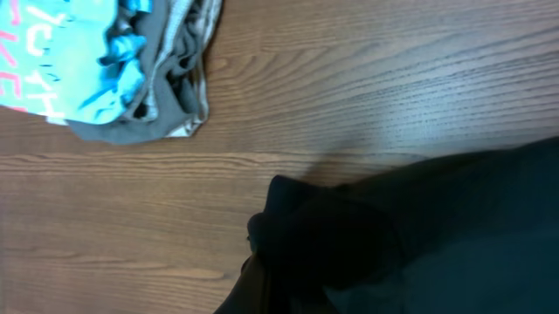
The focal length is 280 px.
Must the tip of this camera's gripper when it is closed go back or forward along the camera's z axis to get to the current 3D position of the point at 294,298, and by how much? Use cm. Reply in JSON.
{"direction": "back", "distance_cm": 3.5}

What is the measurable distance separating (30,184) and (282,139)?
463 mm

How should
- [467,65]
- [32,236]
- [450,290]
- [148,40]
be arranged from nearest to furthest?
[450,290], [467,65], [148,40], [32,236]

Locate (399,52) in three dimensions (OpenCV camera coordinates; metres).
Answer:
(0.129, -0.114, 0.306)

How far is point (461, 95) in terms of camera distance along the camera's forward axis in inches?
11.42

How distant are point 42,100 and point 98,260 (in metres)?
0.256

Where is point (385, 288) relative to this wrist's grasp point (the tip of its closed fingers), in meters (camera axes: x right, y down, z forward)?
(0.104, 0.095, 0.182)

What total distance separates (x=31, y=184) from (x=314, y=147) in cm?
50.0

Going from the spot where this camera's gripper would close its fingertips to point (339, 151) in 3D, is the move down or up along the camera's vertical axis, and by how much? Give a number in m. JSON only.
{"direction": "up", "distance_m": 0.041}

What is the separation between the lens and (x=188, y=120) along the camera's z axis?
0.352m

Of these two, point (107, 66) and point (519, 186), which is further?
point (107, 66)

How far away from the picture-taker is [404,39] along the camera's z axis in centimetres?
30.4

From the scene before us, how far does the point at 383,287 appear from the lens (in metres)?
0.277

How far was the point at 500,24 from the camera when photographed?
278 millimetres

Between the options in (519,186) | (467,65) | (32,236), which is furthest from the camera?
(32,236)

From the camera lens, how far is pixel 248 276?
0.228 feet

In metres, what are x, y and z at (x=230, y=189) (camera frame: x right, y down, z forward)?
(-0.066, 0.042, 0.373)

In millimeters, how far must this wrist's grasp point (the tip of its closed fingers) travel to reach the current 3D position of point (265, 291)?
32

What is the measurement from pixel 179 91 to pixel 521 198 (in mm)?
354

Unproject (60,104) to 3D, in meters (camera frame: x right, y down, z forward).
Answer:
(-0.263, -0.064, 0.336)

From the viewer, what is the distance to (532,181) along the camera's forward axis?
0.232 m

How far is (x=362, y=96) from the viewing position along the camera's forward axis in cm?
31.9

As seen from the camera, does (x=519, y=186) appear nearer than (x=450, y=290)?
Yes

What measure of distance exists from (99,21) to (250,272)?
1.082 ft

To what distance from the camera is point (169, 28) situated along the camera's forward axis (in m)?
0.313

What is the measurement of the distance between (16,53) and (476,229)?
1.714 ft

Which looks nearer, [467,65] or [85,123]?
[467,65]
